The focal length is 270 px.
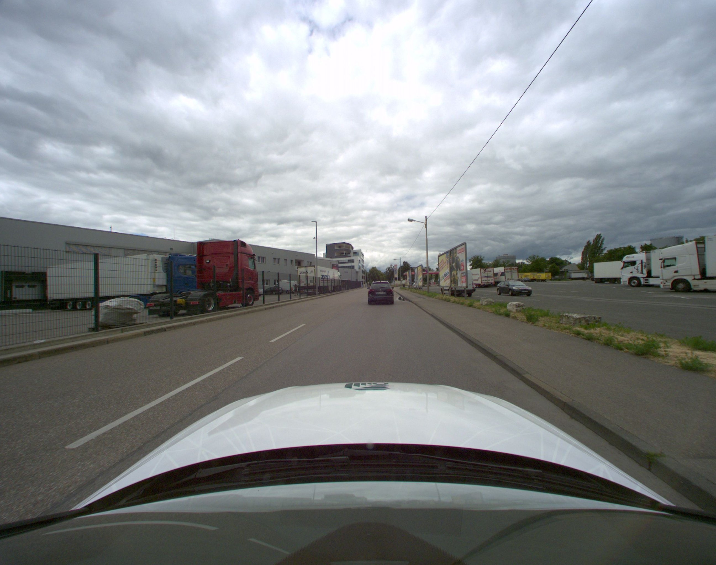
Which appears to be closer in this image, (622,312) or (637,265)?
(622,312)

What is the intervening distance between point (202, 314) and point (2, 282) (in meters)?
35.9

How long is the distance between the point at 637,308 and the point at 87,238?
54.3 meters

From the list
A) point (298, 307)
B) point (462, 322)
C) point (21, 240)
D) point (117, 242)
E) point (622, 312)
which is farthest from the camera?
point (117, 242)

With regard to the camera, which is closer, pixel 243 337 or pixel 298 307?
pixel 243 337

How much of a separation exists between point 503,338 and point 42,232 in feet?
161

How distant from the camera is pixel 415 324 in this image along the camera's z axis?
31.4 ft

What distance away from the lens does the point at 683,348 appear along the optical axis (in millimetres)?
4518

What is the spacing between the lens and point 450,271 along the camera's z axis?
20.0 meters

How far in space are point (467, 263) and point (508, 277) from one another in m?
42.4

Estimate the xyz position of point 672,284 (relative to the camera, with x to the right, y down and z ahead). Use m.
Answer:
(25.01, 0.27, 21.66)

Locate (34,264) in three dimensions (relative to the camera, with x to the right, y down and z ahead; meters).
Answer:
(-38.03, -1.90, 30.99)

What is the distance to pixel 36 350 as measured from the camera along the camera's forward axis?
565 cm

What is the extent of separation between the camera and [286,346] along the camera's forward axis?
650cm

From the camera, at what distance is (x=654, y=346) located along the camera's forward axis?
453 cm

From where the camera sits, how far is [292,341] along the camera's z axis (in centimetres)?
726

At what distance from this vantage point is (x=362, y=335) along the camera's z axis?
7.63 m

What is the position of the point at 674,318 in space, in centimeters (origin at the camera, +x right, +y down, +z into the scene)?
(1041, 123, 894)

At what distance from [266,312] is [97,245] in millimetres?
38014

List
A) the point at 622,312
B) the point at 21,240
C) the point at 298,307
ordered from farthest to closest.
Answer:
the point at 21,240 > the point at 298,307 > the point at 622,312

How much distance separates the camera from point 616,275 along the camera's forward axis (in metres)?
48.0

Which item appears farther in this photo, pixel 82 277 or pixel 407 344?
pixel 82 277

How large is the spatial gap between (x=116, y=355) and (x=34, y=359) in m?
1.31
